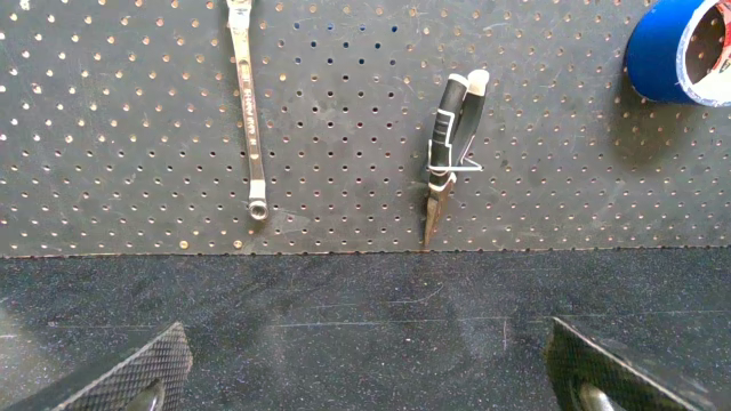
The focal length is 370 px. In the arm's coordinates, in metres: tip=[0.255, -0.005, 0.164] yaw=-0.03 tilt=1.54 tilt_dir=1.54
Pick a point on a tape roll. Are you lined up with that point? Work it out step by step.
Tape roll: pixel (679, 49)
Where the gripper would land if lowered vertically: below the image
Gap right in the image ≈ 0.223 m
Gap up in the image ≈ 0.245 m
Image right, in the arm's axes = (cos(yaw), sin(yaw)) = (cos(-0.03), sin(-0.03)) = (1.000, -0.030)
Image up, in the arm's axes = (-sin(yaw), cos(yaw)) = (0.030, 1.000)
Move = gap right * image right + gap up * image up = 0.223 * (1.000, -0.030) + 0.245 * (0.030, 1.000) = (0.230, 0.238) m
Goal = tip + move = (0.255, -0.005) + (0.230, 0.238) = (0.485, 0.233) m
Distance to move = sqrt(0.230^2 + 0.238^2) = 0.331 m
Lined up (within 0.02 m)? 0.331 >= 0.02, so no
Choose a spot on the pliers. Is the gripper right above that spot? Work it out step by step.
Pliers: pixel (463, 98)
Where the gripper would land if lowered vertically: below the image
Gap right in the image ≈ 0.064 m
Gap up in the image ≈ 0.221 m
Image right, in the arm's axes = (cos(yaw), sin(yaw)) = (cos(-0.03), sin(-0.03)) = (1.000, -0.030)
Image up, in the arm's axes = (-sin(yaw), cos(yaw)) = (0.030, 1.000)
Move = gap right * image right + gap up * image up = 0.064 * (1.000, -0.030) + 0.221 * (0.030, 1.000) = (0.071, 0.219) m
Goal = tip + move = (0.255, -0.005) + (0.071, 0.219) = (0.326, 0.214) m
Distance to move = sqrt(0.071^2 + 0.219^2) = 0.230 m
Lined up (within 0.02 m)? 0.230 >= 0.02, so no
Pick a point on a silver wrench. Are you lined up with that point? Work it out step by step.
Silver wrench: pixel (257, 211)
Where the gripper would land if lowered vertically: below the image
Gap right in the image ≈ -0.104 m
Gap up in the image ≈ 0.230 m
Image right, in the arm's axes = (cos(yaw), sin(yaw)) = (cos(-0.03), sin(-0.03)) = (1.000, -0.030)
Image up, in the arm's axes = (-sin(yaw), cos(yaw)) = (0.030, 1.000)
Move = gap right * image right + gap up * image up = -0.104 * (1.000, -0.030) + 0.230 * (0.030, 1.000) = (-0.097, 0.233) m
Goal = tip + move = (0.255, -0.005) + (-0.097, 0.233) = (0.158, 0.228) m
Distance to move = sqrt((-0.097)^2 + 0.233^2) = 0.252 m
Lined up (within 0.02 m)? 0.252 >= 0.02, so no
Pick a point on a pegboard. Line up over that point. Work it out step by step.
Pegboard: pixel (126, 166)
Where the gripper would land if lowered vertically: below the image
Gap right in the image ≈ -0.219 m
Gap up in the image ≈ 0.225 m
Image right, in the arm's axes = (cos(yaw), sin(yaw)) = (cos(-0.03), sin(-0.03)) = (1.000, -0.030)
Image up, in the arm's axes = (-sin(yaw), cos(yaw)) = (0.030, 1.000)
Move = gap right * image right + gap up * image up = -0.219 * (1.000, -0.030) + 0.225 * (0.030, 1.000) = (-0.212, 0.232) m
Goal = tip + move = (0.255, -0.005) + (-0.212, 0.232) = (0.043, 0.227) m
Distance to move = sqrt((-0.212)^2 + 0.232^2) = 0.314 m
Lined up already (within 0.02 m)? 0.314 >= 0.02, so no
